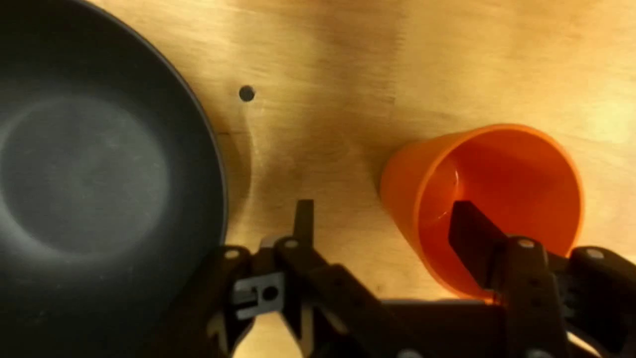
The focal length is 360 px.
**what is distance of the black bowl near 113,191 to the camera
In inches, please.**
8.2 inches.

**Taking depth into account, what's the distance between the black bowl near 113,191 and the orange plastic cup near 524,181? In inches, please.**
8.8 inches.

